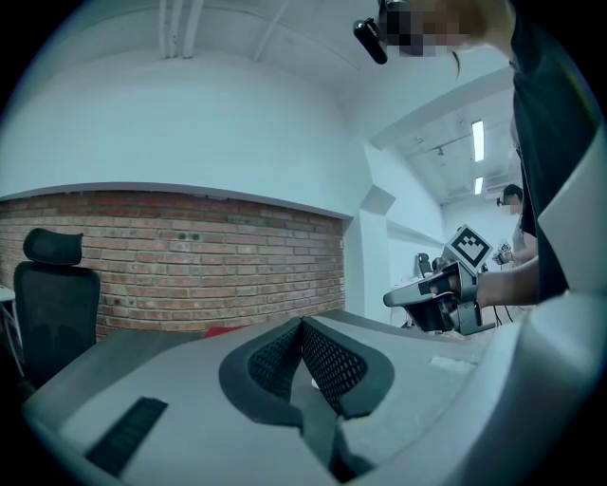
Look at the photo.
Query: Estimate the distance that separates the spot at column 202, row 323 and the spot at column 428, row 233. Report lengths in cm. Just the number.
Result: 348.9
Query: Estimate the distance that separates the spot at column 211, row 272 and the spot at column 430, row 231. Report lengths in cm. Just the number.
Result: 358.4
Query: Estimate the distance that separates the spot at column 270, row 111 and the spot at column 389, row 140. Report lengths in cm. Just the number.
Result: 111.7
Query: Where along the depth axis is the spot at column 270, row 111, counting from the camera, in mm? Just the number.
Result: 855
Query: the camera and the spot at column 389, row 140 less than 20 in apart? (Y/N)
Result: N
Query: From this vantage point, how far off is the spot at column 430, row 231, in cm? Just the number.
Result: 240.1
